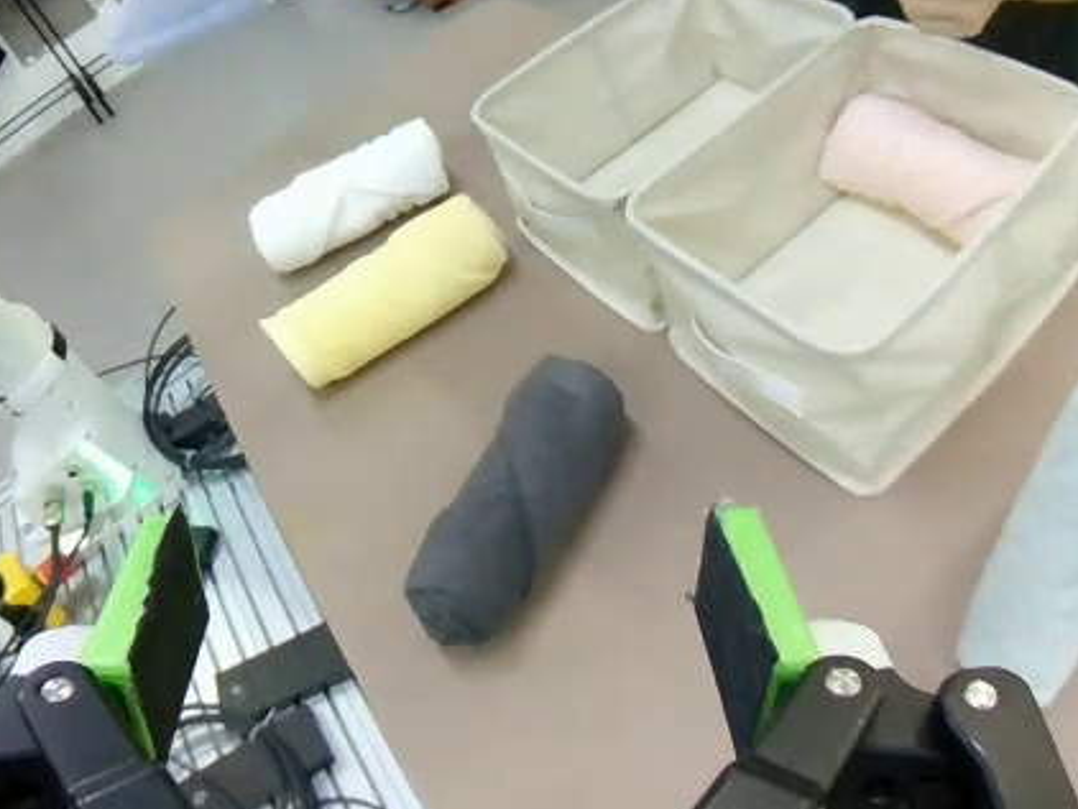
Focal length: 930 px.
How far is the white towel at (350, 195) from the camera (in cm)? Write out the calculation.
True span ≈ 21.1 cm
Edge pixels: (255, 244), (440, 150)
Apparent span = √((440 − 255)² + (244 − 150)²) = 208 px
Distance = focal length × true span ÷ apparent span = 930 × 21.1 ÷ 208 = 94.3 cm
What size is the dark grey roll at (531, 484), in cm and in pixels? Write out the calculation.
True span ≈ 20.8 cm
Edge pixels: (436, 638), (600, 373)
Apparent span = √((600 − 436)² + (638 − 373)²) = 312 px
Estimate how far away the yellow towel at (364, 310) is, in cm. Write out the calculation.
True span ≈ 20.9 cm
Edge pixels: (291, 361), (492, 224)
Apparent span = √((492 − 291)² + (361 − 224)²) = 243 px
Distance = focal length × true span ÷ apparent span = 930 × 20.9 ÷ 243 = 80.0 cm
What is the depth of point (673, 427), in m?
0.651
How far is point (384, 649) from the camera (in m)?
0.618
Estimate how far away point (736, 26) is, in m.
0.826
